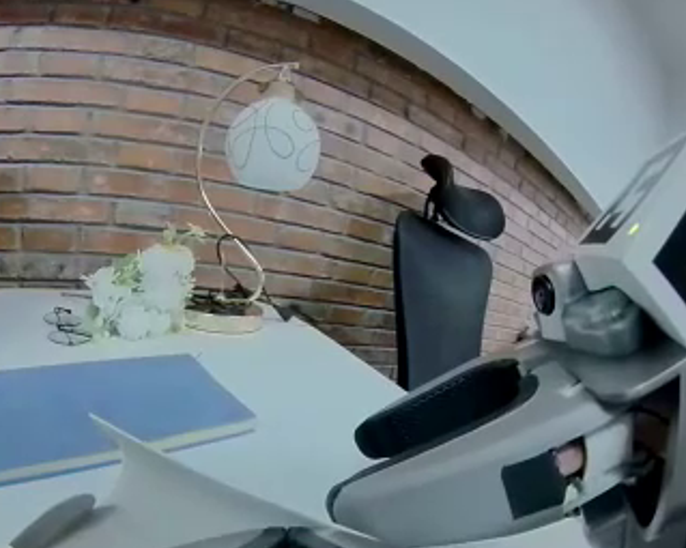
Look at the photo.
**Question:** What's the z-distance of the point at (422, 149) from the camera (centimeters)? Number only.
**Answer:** 99

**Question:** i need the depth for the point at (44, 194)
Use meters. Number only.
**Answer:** 0.50

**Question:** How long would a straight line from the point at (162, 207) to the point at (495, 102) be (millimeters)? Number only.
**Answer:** 957

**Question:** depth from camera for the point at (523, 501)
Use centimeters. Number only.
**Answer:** 7

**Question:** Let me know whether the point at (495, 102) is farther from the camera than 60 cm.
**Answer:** Yes.

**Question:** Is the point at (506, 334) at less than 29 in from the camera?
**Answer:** No.

